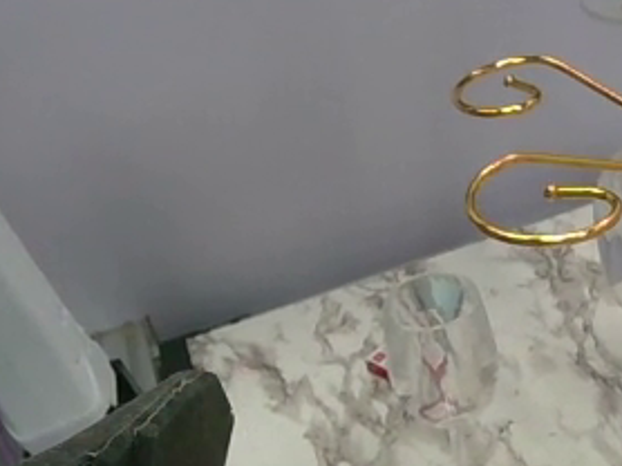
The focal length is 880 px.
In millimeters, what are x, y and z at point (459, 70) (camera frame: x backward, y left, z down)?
(-844, -144, -156)

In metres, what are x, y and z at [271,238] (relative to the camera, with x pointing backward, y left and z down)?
(-0.878, 0.035, 0.006)

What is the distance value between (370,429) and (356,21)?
0.359 m

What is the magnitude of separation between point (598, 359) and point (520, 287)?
12.6 cm

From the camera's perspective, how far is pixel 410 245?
0.921m

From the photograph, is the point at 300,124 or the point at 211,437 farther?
the point at 300,124

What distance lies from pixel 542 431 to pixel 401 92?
0.355 m

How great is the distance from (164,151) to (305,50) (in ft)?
0.499

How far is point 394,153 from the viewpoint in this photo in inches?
34.12

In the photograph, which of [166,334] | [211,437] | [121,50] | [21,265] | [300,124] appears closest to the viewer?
[211,437]

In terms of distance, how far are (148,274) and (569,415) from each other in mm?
419

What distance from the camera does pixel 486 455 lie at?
63.6 cm

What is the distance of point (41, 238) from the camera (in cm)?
82.2

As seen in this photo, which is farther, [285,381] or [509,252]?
[509,252]

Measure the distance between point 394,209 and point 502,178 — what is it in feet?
0.391

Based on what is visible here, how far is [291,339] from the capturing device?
32.00 inches

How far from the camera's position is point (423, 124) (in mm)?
860

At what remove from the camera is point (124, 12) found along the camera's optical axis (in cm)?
74.6

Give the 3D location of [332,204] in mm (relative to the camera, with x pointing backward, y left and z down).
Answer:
(-876, -23, -27)

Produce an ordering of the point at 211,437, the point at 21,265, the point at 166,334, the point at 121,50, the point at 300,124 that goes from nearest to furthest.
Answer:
1. the point at 211,437
2. the point at 21,265
3. the point at 121,50
4. the point at 300,124
5. the point at 166,334

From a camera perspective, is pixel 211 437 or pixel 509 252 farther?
pixel 509 252

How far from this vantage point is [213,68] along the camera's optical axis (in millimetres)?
785

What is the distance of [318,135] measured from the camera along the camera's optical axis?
838 millimetres
